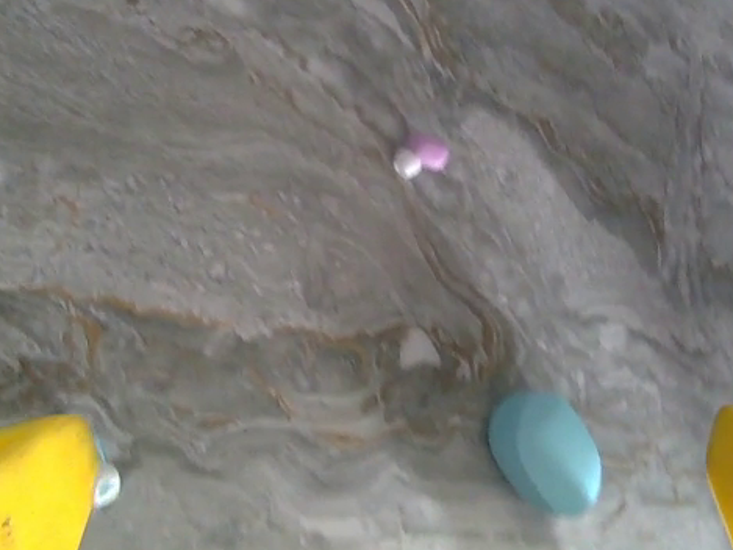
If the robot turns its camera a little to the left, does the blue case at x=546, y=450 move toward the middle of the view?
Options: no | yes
no
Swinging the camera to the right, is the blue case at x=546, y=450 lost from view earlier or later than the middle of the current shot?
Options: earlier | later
later
